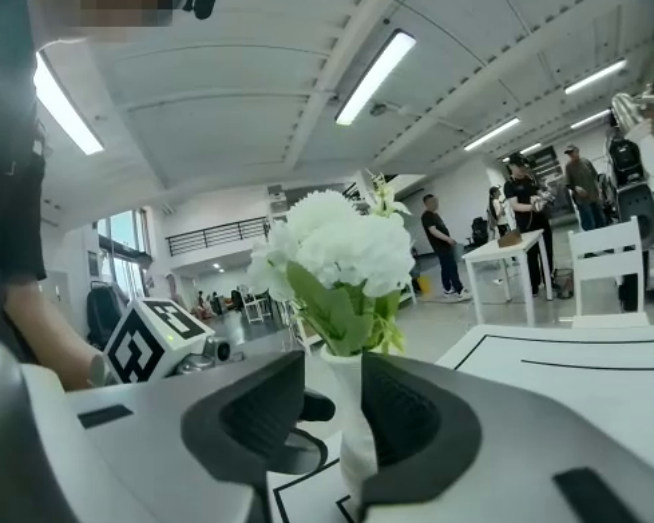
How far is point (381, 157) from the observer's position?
12.421 feet

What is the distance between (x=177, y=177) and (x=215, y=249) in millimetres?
5732

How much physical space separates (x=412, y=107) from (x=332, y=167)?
5.747ft

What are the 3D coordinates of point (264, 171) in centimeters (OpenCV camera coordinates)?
(-103.4, -146.1, 305.9)

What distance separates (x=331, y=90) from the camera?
167.3cm

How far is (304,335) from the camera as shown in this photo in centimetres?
258.4

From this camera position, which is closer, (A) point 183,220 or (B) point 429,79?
(B) point 429,79

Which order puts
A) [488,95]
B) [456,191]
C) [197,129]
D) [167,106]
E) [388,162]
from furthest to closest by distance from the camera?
[456,191]
[388,162]
[488,95]
[197,129]
[167,106]

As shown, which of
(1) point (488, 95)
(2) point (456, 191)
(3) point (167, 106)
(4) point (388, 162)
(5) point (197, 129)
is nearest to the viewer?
(3) point (167, 106)

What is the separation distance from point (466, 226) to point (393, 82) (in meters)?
4.565

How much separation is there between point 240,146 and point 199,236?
21.145 ft

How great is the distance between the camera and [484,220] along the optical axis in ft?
15.025

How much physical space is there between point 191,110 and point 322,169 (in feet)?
7.867

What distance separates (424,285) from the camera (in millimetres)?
3406

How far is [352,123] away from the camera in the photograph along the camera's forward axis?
2.614 m

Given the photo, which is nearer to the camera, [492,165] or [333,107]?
[333,107]

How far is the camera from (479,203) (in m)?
4.552

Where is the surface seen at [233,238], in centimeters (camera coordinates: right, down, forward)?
(-391.7, -93.9, 799.1)

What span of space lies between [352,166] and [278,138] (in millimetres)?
1751

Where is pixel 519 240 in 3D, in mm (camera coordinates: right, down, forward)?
(1648, -175, 1320)

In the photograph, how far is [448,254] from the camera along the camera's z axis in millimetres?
2752

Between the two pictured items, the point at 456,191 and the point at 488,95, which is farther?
the point at 456,191

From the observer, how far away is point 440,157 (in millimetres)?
4368
